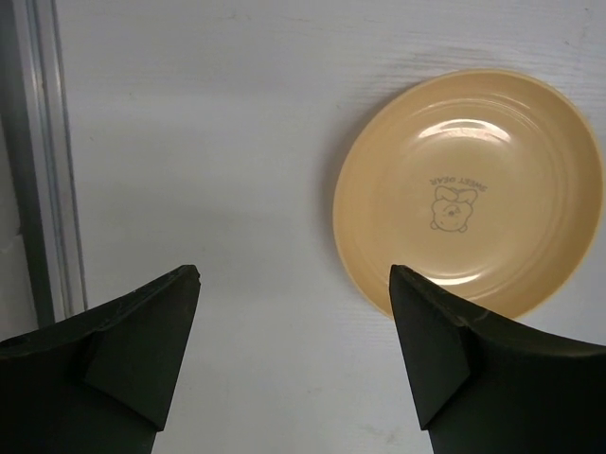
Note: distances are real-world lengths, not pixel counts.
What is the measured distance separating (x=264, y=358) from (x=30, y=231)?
255mm

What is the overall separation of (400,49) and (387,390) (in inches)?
11.33

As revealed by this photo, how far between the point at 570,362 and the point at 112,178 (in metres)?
0.309

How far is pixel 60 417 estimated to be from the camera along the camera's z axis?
6.7cm

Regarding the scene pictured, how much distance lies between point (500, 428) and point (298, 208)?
0.237 metres

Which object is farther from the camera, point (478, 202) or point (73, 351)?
point (478, 202)

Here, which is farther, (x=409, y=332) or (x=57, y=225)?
(x=57, y=225)

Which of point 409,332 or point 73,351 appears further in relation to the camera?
point 409,332

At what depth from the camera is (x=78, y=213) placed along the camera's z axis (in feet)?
0.972

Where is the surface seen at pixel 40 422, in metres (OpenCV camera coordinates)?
(-0.046, 0.033, 0.063)

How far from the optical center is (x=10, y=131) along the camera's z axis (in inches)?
12.66

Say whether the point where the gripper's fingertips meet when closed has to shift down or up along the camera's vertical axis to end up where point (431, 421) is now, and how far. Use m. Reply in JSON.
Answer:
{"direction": "down", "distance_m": 0.036}

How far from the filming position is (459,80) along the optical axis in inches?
9.98

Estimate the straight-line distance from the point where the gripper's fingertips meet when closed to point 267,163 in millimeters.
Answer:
153

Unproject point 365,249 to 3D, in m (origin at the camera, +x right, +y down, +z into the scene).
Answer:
(0.046, 0.013, 0.285)

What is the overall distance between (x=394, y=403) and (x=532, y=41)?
12.54 inches

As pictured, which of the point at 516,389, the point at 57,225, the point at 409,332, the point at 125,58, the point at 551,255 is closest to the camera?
the point at 516,389

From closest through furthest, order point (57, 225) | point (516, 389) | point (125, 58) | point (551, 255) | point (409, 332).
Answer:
point (516, 389)
point (409, 332)
point (125, 58)
point (551, 255)
point (57, 225)

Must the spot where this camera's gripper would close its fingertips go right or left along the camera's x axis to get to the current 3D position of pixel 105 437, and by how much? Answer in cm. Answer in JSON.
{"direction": "left", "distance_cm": 3.9}

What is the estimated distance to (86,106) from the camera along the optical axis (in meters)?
0.273

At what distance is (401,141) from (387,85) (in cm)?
4.1

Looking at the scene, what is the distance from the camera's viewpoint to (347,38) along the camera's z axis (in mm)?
260

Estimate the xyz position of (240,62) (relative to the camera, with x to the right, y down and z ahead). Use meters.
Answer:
(-0.046, -0.122, 0.264)

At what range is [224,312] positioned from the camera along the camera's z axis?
31.9 cm

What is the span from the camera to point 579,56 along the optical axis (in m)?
0.263

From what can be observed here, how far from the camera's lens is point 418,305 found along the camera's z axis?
0.110 meters

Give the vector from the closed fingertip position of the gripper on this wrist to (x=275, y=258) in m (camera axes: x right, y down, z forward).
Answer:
(-0.019, 0.005, 0.156)
